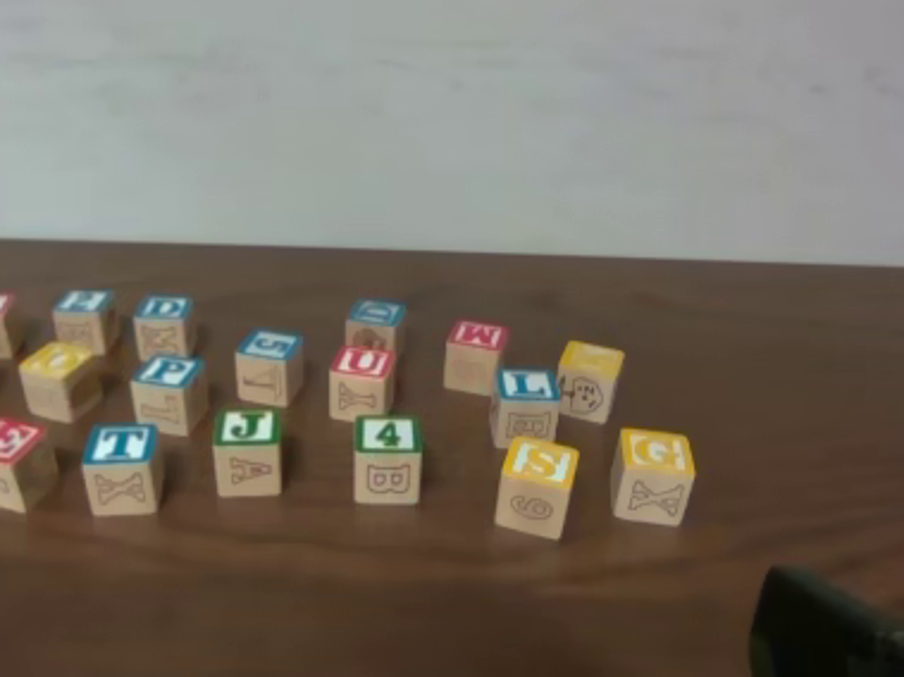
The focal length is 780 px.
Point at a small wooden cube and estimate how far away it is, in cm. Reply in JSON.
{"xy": [654, 466], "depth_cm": 33.7}
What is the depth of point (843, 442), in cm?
40.2
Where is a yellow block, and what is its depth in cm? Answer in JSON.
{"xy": [537, 461], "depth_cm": 34.0}
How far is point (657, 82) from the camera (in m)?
0.542
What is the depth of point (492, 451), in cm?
39.5
